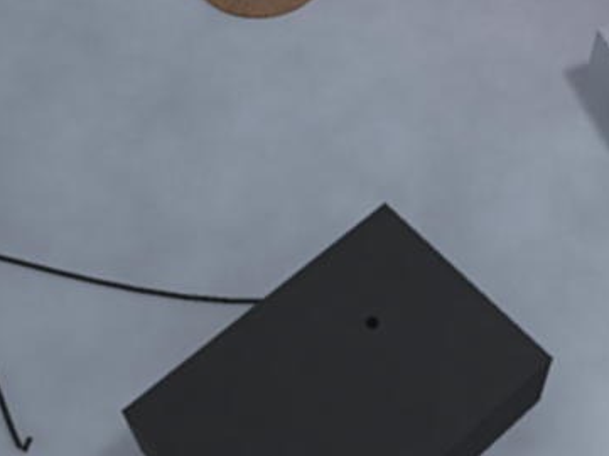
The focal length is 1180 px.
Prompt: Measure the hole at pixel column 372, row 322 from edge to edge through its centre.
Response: Approximately 0.7 centimeters.

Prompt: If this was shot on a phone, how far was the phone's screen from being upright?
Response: Approximately 60 deg.

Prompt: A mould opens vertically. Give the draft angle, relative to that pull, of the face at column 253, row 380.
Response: Approximately 90 deg.

